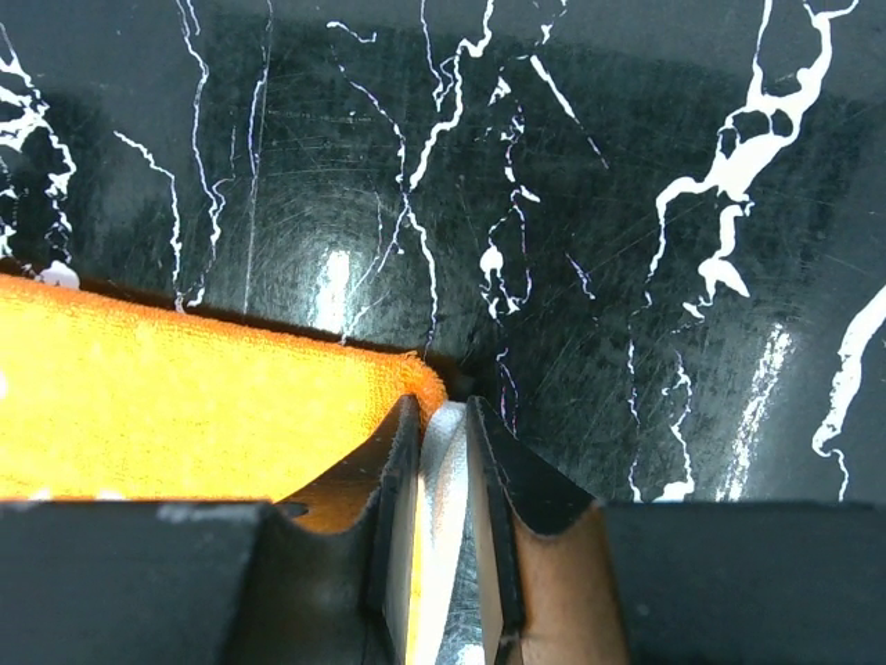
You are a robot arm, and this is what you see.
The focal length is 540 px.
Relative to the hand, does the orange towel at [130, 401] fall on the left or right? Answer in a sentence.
The orange towel lies to the gripper's left.

